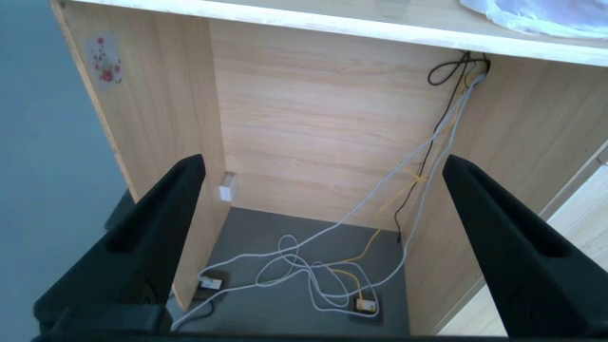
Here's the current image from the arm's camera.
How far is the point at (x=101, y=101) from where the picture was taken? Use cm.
51.5

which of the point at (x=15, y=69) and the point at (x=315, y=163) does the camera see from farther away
point at (x=15, y=69)

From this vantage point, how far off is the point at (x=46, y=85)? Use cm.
189.4

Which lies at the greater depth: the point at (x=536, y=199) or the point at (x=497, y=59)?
point at (x=497, y=59)

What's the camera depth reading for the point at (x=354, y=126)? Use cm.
102.5

